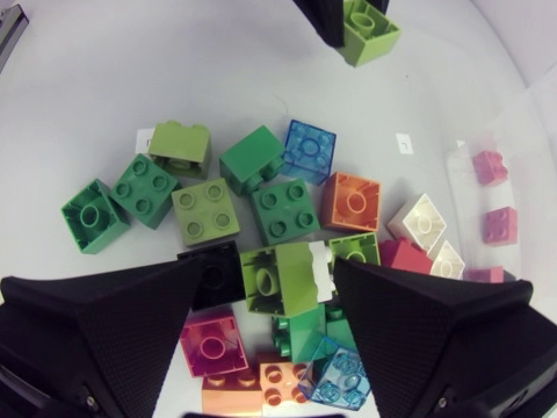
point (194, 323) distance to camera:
12.3cm
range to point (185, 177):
15.7cm
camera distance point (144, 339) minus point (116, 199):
-6.5cm
